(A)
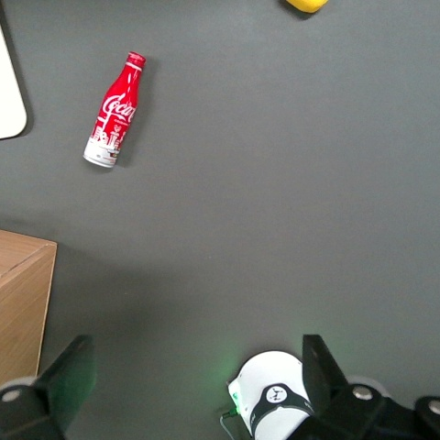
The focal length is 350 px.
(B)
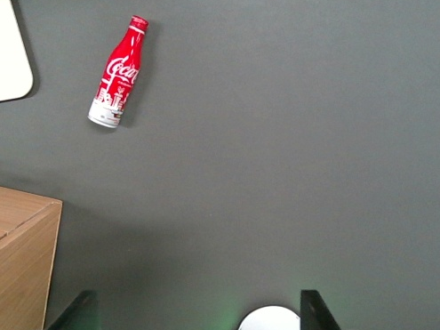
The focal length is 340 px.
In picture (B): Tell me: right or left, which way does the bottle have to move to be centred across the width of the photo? Right.
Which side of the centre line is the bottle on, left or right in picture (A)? Left.
